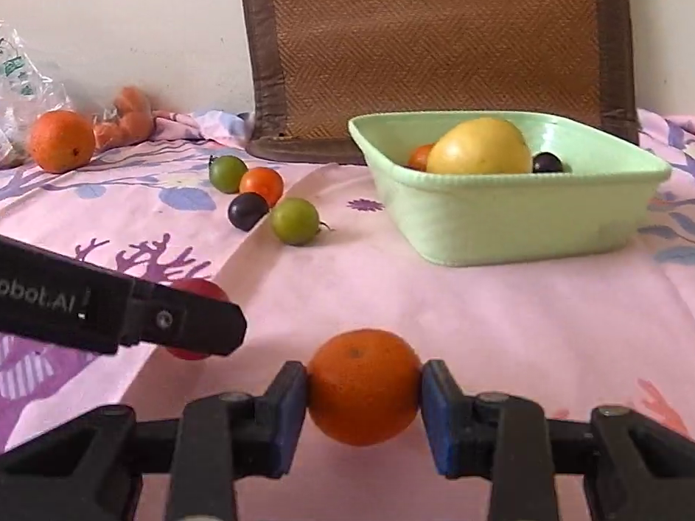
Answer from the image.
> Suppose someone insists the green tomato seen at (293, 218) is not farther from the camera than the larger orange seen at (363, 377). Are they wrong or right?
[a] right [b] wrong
b
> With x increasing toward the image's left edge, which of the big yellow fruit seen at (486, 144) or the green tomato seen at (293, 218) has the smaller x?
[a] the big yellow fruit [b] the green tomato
a
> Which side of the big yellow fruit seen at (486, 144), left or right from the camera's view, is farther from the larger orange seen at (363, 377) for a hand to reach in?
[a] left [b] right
b
